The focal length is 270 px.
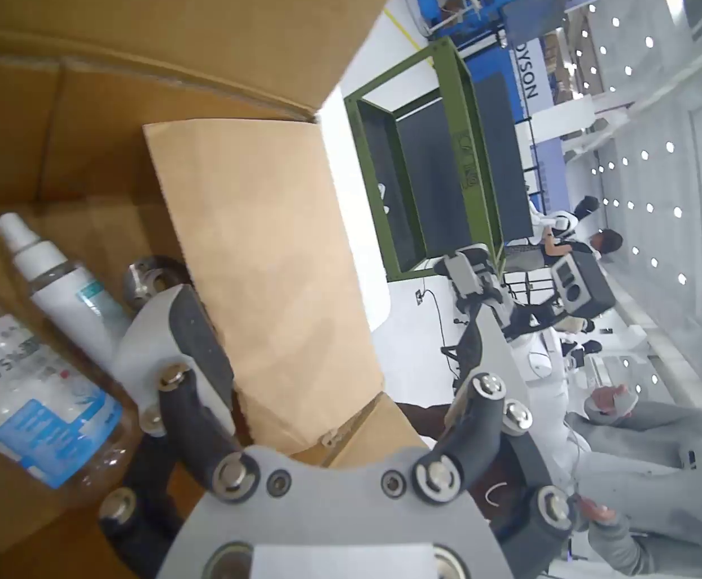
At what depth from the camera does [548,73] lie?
472.0 cm

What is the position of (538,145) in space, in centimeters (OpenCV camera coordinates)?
(348.6, -267.5, 499.2)

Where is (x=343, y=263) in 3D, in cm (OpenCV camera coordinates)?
(-0.6, -1.9, 20.6)

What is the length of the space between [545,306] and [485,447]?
0.335 m

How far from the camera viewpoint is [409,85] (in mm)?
2794

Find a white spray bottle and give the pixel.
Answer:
(60, 298)

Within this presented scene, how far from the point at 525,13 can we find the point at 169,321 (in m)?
4.912

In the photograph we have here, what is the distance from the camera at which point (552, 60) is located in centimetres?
466.3

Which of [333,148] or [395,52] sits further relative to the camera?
[395,52]

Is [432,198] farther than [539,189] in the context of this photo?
No

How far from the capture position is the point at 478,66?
13.051 feet

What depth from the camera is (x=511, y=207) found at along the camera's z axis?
1217 mm

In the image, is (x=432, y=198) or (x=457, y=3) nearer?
(x=432, y=198)

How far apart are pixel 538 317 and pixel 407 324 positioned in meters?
1.900

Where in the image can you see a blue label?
(39, 411)

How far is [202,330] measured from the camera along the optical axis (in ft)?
0.317

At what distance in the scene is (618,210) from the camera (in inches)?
204.43

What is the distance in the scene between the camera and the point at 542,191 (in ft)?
16.729

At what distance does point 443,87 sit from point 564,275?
2.423 feet
